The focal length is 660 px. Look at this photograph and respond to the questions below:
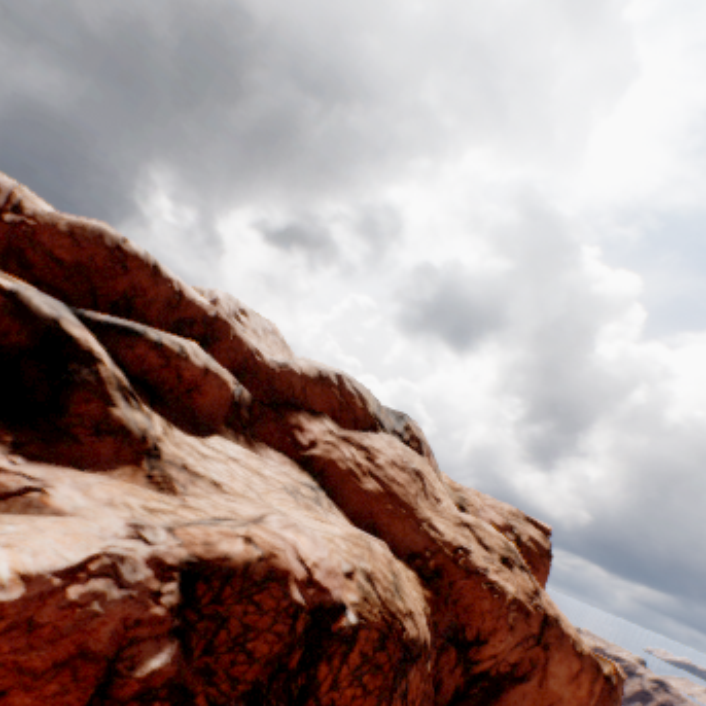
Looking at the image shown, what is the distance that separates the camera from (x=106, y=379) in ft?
73.9

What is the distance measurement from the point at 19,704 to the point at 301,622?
6.91 meters

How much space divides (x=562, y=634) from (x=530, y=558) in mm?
8313

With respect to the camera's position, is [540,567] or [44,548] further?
[540,567]

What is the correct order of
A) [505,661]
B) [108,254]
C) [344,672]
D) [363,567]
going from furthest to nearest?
[505,661] → [108,254] → [363,567] → [344,672]

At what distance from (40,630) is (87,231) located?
1986cm

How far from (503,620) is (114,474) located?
19664 millimetres

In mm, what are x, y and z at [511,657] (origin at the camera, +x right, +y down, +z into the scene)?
(7878, 15184, 30775)

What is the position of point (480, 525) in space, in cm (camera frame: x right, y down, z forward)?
(706, 975, 3555)

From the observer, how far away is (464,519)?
3491 centimetres

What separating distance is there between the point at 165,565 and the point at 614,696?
170 ft

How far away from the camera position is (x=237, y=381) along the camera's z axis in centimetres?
3020

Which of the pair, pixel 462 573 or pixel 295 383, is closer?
pixel 462 573

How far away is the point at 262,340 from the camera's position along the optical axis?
41549 mm

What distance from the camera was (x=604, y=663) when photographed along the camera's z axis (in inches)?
2173

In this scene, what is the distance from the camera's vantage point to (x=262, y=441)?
97.2ft

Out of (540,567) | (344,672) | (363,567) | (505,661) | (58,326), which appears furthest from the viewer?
(540,567)

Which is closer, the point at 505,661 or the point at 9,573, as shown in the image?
the point at 9,573

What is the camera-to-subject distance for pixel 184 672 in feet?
48.4

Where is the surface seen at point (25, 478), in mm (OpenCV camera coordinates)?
(-9107, 3570, 17713)

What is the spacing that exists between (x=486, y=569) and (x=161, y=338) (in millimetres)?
18479

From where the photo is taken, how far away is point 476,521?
3594 centimetres

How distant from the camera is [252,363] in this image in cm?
3150
